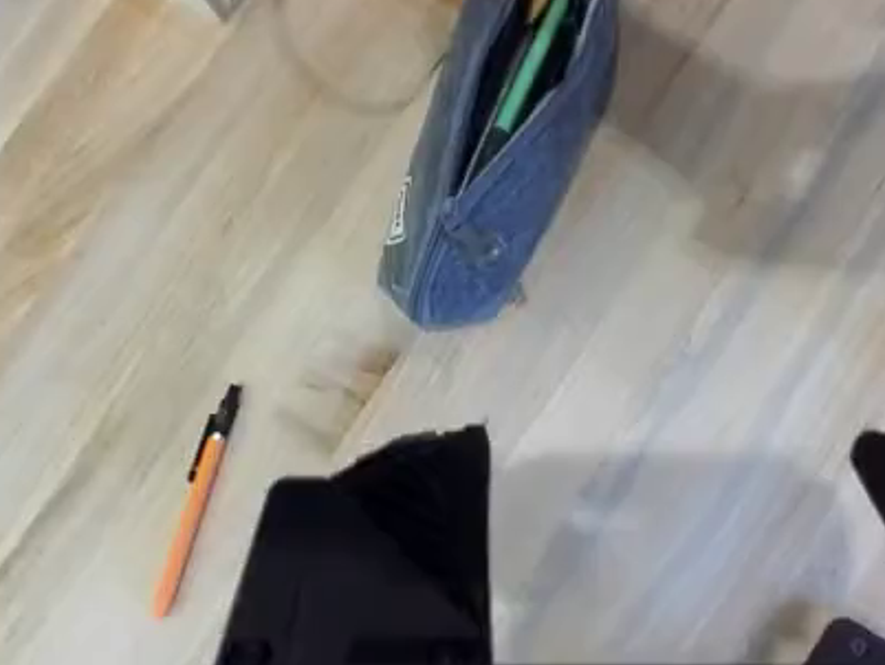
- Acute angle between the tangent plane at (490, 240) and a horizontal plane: 73°
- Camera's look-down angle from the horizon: 73°
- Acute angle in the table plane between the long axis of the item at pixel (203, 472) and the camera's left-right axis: 73°
